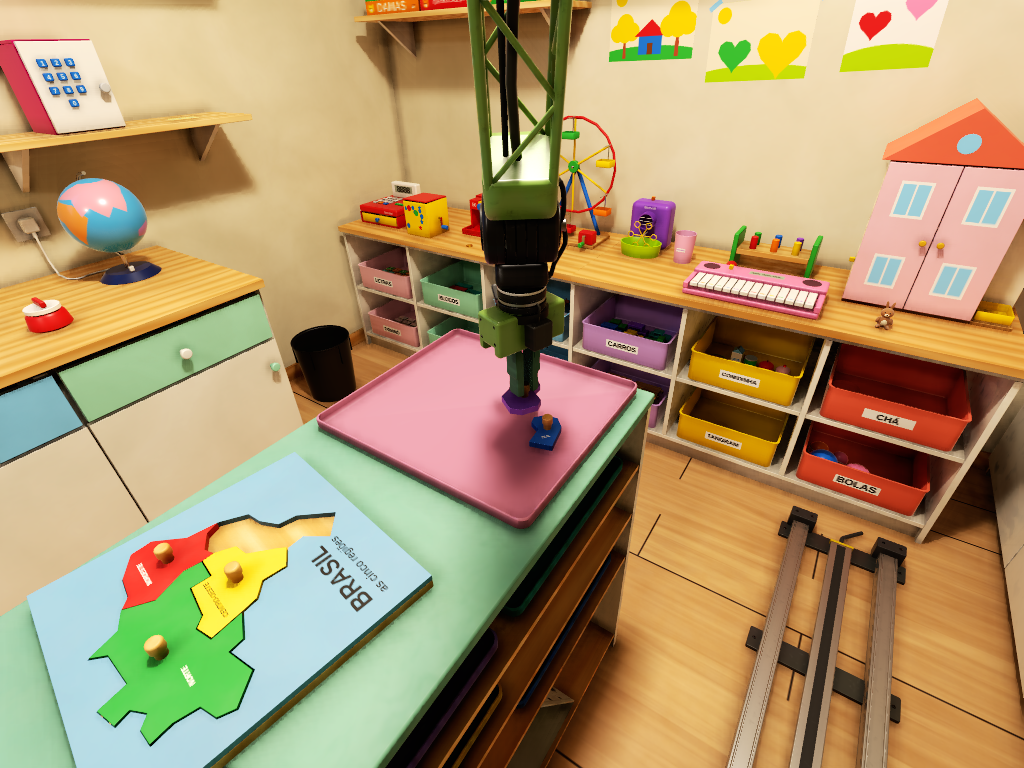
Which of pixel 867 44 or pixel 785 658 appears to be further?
pixel 867 44

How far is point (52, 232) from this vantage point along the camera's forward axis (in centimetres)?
153.0

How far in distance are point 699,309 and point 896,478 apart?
860 mm

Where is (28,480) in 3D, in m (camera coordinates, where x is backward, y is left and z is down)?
(-1.151, 1.102, 0.220)

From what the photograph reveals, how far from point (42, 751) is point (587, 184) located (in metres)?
2.130

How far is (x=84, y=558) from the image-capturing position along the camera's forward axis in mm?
1296

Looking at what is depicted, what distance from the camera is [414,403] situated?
0.849m

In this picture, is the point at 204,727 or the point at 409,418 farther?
the point at 409,418

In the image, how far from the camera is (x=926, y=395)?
157.7 centimetres

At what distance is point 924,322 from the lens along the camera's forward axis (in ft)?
4.508

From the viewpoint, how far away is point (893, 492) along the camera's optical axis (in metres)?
1.494

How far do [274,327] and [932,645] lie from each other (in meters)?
2.493

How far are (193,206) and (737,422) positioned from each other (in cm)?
215.2

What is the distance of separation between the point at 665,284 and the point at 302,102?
163.3 cm

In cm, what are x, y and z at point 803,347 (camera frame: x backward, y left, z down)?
(-172.8, -99.7, -12.5)

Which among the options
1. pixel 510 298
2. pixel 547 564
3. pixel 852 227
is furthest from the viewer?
pixel 852 227

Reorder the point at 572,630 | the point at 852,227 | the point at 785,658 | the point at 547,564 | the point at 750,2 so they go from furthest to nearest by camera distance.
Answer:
the point at 852,227, the point at 750,2, the point at 785,658, the point at 572,630, the point at 547,564

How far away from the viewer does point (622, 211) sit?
80.97 inches

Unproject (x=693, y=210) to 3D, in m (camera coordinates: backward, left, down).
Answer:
(-1.900, -0.683, -0.653)

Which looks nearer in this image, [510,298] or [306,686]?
[306,686]

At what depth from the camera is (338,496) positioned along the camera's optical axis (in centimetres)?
65.5

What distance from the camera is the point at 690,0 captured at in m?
1.602

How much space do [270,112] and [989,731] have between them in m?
2.820
